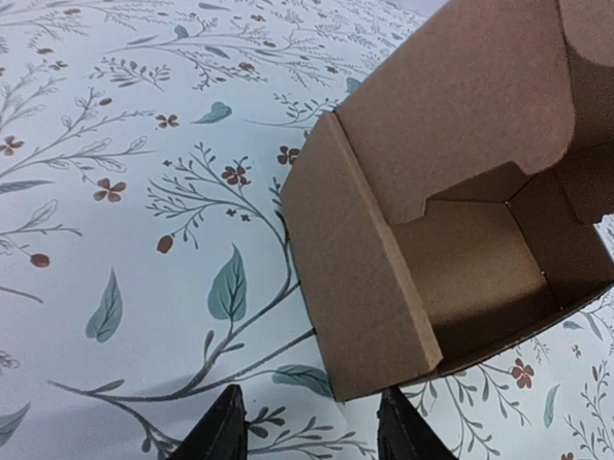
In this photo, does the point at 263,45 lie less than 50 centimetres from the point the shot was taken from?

yep

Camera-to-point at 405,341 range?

8.6 centimetres

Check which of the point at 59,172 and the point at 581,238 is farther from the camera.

the point at 581,238

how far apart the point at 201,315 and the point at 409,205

7.8 centimetres

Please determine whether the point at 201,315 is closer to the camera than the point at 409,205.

nope

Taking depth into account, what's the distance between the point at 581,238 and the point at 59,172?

28.6 centimetres

